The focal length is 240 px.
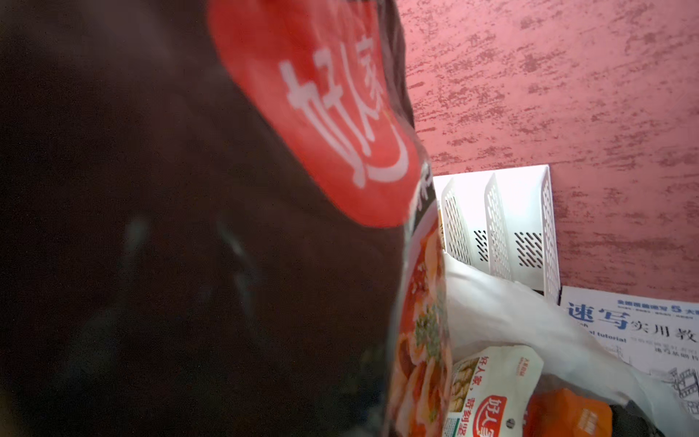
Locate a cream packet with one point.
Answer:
[491,382]

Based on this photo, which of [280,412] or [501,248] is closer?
[280,412]

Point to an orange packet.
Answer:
(568, 412)

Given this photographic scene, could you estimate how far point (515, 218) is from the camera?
1.615ft

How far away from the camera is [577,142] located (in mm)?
380

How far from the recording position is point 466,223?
1.865ft

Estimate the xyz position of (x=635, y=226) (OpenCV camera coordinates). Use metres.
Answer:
(0.462, 0.018, 0.390)

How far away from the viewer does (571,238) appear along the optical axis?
0.454 meters

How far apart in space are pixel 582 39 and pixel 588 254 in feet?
1.112

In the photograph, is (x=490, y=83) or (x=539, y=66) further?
(x=490, y=83)

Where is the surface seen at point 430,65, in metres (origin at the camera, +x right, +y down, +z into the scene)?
(0.157, -0.256, 0.454)

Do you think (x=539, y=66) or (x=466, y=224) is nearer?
(x=539, y=66)

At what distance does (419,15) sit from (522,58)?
18.1cm

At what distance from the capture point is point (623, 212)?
15.33 inches

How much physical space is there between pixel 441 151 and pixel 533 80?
7.19 inches

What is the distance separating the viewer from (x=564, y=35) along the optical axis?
0.333 m

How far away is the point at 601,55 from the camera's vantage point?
32.2cm

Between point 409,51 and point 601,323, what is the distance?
0.565 metres

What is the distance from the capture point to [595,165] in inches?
15.02
